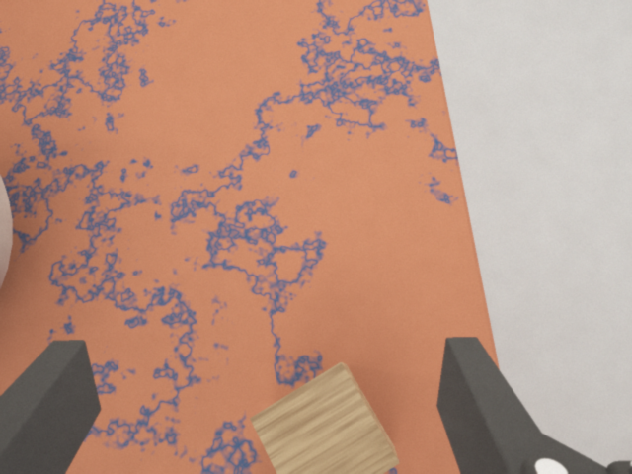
Q1. depth of the block @ [325, 430]
A) 0.163 m
B) 0.114 m
C) 0.233 m
D) 0.334 m
A1. A

Q2. Taking the spot at [419, 413] as the reference, how far behind it is the spot at [551, 380] in depth?
A) 1.165 m
B) 0.638 m
A2. B

Q3. what depth is the spot at [457, 259] at
A) 0.075 m
B) 0.126 m
C) 0.213 m
D) 0.044 m
A3. C

Q4. Of the spot at [398, 473] and the spot at [484, 121], which is a longer way from the camera?
A) the spot at [398, 473]
B) the spot at [484, 121]
A4. B

